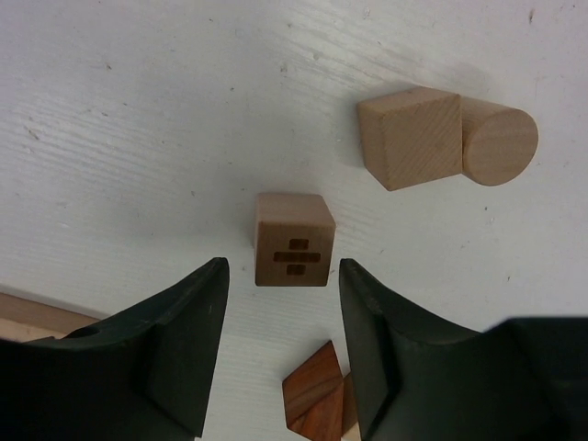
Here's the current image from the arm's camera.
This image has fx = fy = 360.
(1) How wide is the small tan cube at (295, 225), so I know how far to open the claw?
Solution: Roughly 30 mm
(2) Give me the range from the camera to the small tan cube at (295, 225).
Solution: Roughly 135 mm
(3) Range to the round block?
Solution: Roughly 131 mm
